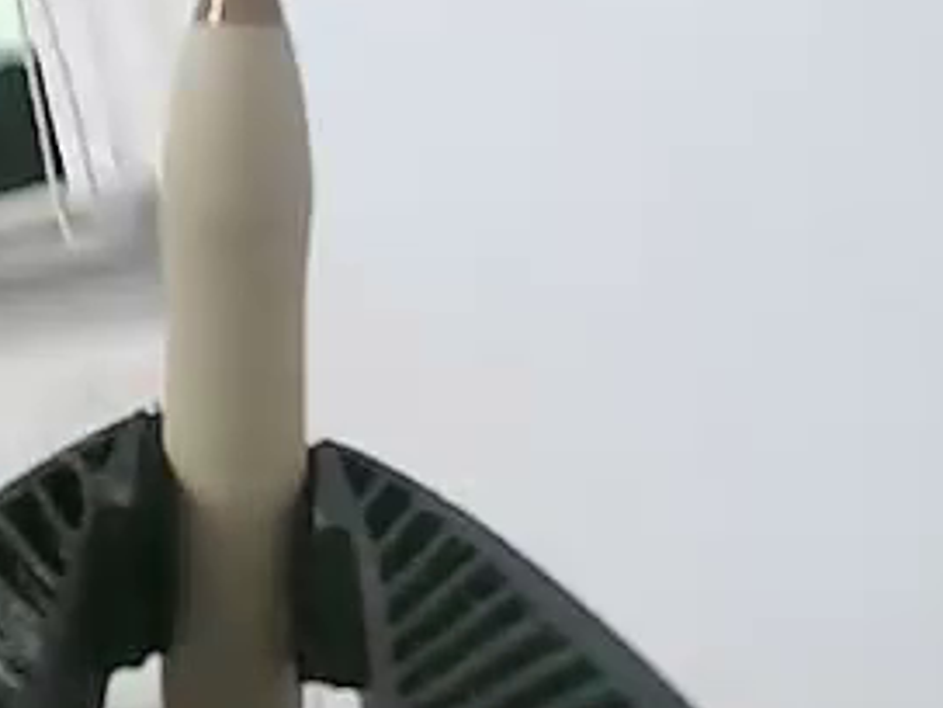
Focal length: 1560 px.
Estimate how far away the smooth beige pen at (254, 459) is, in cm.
12.4
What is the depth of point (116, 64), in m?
0.690
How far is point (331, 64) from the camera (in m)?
0.610
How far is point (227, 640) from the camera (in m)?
0.124
